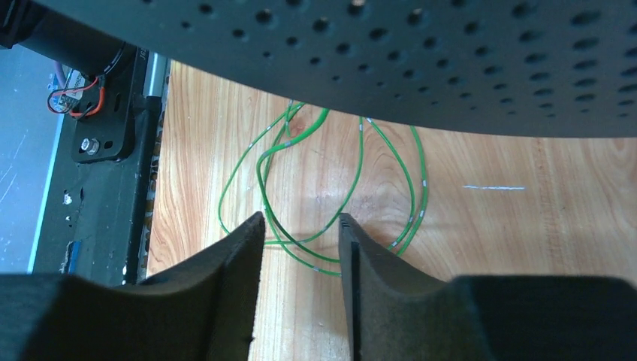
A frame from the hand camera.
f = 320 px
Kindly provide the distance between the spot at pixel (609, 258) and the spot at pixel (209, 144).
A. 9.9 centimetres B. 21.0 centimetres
B
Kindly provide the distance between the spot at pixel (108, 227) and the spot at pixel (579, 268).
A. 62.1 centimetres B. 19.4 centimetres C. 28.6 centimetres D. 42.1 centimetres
C
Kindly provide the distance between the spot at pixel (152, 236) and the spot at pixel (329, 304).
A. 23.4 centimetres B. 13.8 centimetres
B
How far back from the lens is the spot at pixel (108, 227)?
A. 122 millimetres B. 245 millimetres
B
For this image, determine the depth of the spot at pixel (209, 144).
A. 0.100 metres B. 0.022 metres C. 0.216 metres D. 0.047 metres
C
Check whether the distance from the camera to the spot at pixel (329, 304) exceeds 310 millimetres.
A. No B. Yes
A
